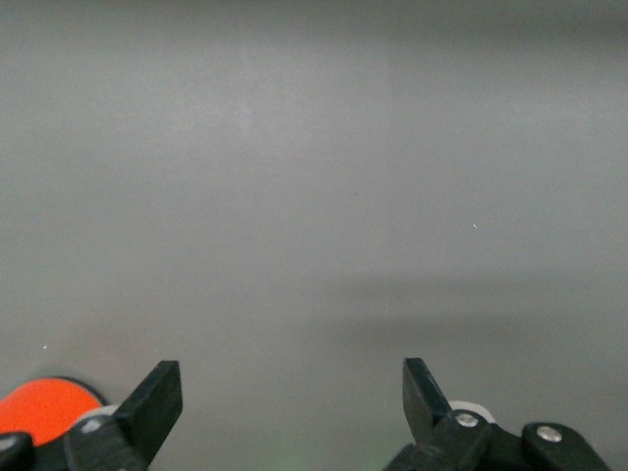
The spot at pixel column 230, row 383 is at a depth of 634 mm.
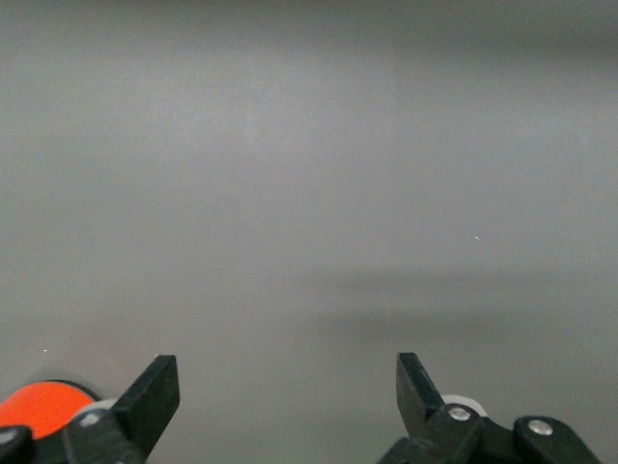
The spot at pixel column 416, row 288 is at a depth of 593 mm.
